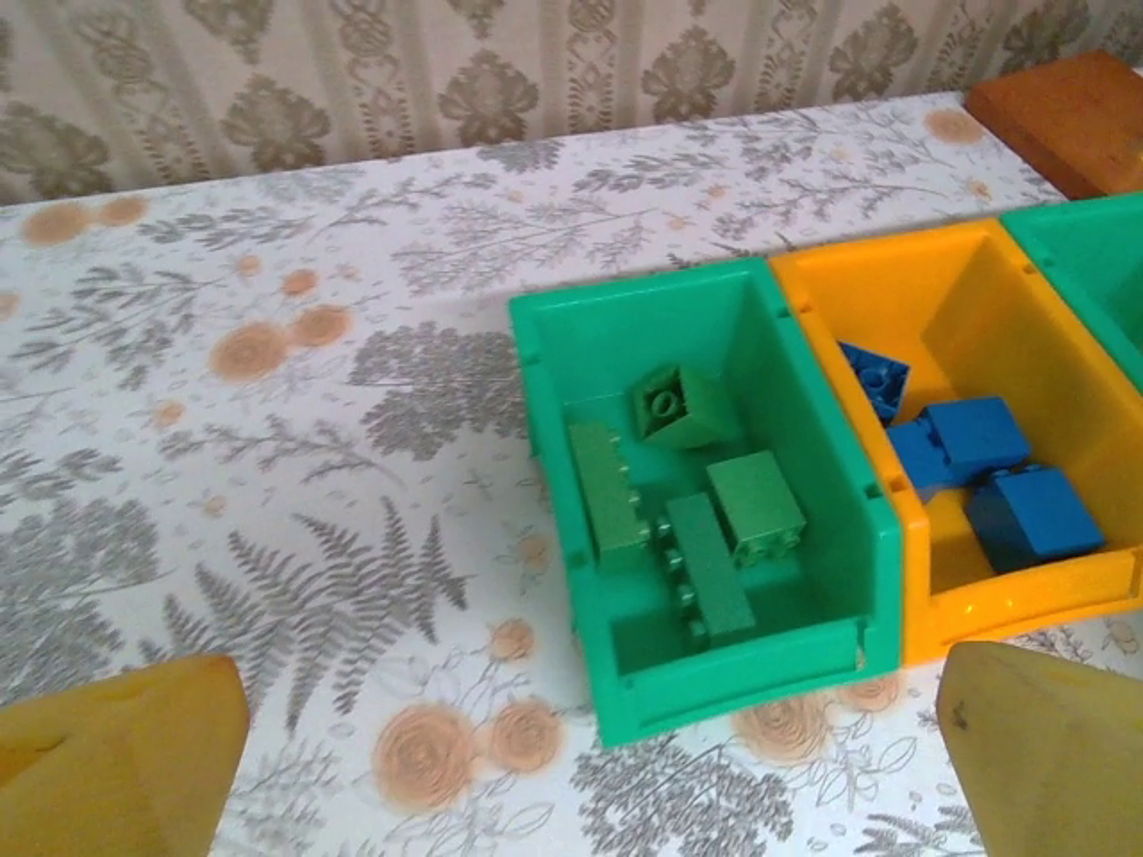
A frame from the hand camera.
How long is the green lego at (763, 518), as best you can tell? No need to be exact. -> 5 cm
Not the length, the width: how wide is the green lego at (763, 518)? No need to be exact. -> 3 cm
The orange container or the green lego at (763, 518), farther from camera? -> The orange container
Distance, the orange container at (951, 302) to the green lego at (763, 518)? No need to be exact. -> 17 cm
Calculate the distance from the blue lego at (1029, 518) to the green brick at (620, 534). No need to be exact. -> 18 cm
